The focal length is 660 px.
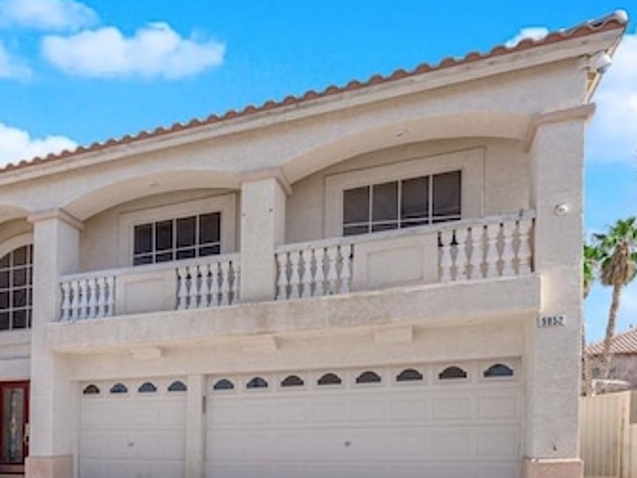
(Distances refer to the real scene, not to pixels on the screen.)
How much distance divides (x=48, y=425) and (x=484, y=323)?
26.3 ft

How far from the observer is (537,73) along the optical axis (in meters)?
10.4

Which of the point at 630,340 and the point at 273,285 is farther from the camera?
the point at 630,340

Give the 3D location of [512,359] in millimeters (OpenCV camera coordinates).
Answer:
(2997, 1914, 10792)

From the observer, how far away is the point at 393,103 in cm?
1088

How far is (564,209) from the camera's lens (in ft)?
32.8

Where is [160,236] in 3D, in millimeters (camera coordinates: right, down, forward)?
(-3266, -68, 13340)

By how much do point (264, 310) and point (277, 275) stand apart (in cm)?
67

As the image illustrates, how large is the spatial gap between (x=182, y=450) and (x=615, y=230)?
17668 millimetres

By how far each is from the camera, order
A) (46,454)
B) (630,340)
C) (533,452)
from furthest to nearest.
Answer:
1. (630,340)
2. (46,454)
3. (533,452)

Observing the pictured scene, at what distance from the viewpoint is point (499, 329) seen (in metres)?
10.8

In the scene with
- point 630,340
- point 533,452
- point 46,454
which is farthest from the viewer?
point 630,340

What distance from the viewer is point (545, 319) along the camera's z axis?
9.82 meters

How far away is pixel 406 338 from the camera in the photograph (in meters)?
10.8

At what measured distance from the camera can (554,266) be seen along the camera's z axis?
999 cm

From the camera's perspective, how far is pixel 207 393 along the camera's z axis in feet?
39.0

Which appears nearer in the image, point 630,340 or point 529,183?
point 529,183

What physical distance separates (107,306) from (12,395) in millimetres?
3760

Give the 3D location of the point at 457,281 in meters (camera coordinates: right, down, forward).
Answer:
(2.03, 0.66, 10.24)

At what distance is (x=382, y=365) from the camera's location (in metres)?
11.2

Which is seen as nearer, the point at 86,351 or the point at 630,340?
the point at 86,351

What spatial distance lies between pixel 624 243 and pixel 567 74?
14938 mm

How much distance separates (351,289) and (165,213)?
15.2 ft
